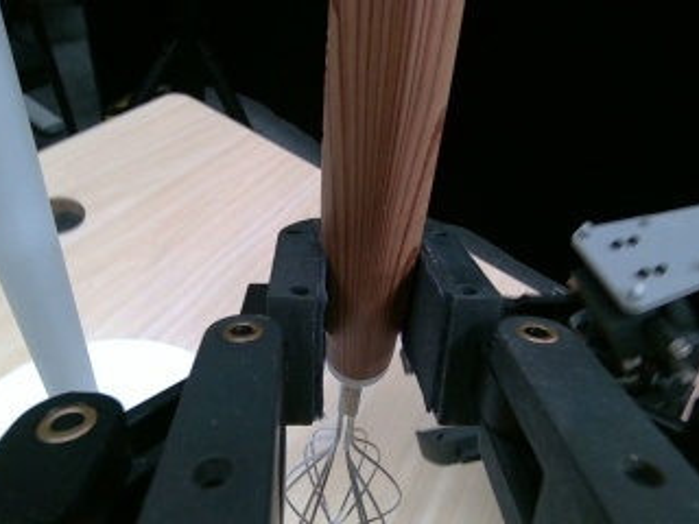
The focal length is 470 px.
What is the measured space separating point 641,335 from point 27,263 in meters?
0.244

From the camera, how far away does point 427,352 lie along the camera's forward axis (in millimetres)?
89

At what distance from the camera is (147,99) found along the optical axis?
53.42 inches

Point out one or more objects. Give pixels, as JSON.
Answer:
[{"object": "wood-handled wire whisk", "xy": [383, 164]}]

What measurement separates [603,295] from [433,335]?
17.2cm

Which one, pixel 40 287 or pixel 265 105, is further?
pixel 265 105

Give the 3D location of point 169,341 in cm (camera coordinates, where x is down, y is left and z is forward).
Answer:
(6.3, 14.3, 36.8)

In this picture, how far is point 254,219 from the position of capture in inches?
19.08

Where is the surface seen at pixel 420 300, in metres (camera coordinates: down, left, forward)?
(0.007, -0.014, 0.093)

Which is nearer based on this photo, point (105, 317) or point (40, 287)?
point (40, 287)

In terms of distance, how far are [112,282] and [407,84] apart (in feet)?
1.255

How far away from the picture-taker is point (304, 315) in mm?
80

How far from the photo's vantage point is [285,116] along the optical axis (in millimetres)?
1598

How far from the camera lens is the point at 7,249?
132 millimetres

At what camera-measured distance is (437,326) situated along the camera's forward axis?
0.275 feet

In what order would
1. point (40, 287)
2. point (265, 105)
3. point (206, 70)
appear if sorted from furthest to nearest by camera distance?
point (265, 105)
point (206, 70)
point (40, 287)

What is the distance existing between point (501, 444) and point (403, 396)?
0.327 meters

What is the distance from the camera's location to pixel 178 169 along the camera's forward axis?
507 millimetres
